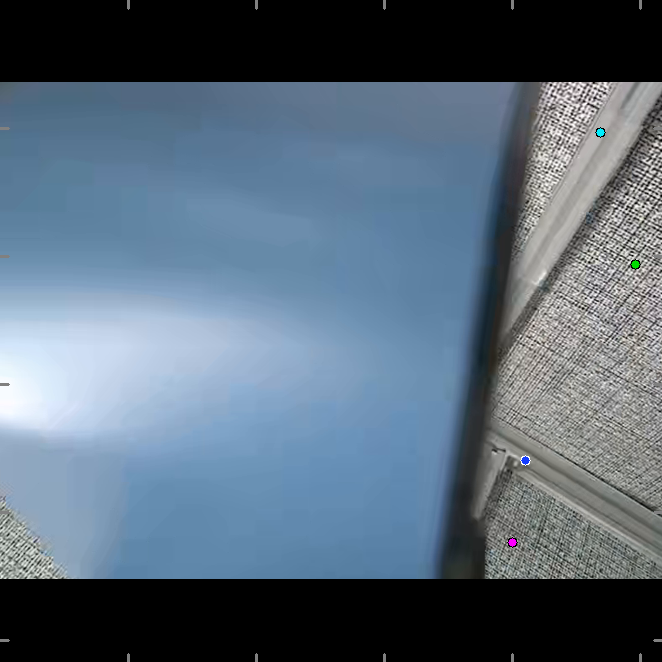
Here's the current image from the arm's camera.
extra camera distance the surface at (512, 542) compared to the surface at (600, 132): 0.344 m
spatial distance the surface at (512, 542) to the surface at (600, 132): 0.553 m
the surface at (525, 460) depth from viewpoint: 0.806 m
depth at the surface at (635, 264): 0.517 m
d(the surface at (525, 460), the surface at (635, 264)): 0.374 m
